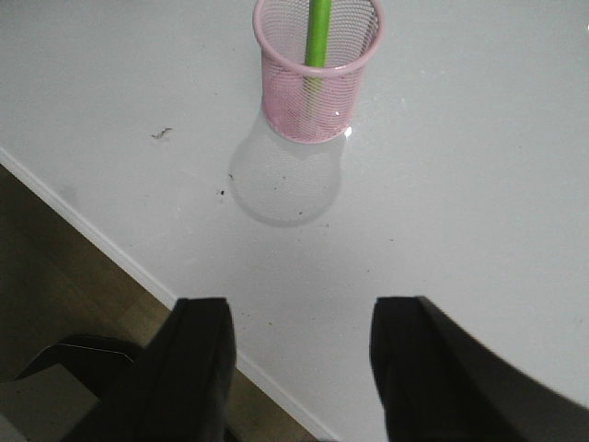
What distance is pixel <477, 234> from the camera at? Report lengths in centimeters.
approximately 36.8 cm
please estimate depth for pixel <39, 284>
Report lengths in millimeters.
approximately 1030 mm
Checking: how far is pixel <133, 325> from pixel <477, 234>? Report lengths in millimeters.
approximately 842 mm
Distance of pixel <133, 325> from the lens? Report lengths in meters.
approximately 1.006 m
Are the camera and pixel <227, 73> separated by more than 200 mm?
yes
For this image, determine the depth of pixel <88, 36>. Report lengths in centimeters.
approximately 41.7 cm
